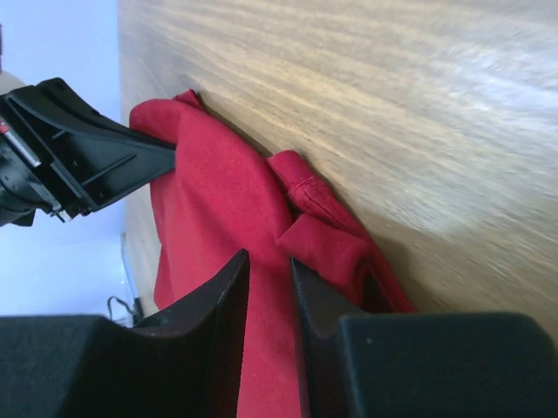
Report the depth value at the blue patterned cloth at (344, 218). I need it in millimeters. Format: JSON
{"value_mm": null}
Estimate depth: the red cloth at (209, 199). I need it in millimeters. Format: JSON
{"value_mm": 199}
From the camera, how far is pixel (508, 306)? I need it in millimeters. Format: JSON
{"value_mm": 82}
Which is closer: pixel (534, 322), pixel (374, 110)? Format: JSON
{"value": "pixel (534, 322)"}
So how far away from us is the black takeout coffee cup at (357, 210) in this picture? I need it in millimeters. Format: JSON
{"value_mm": null}
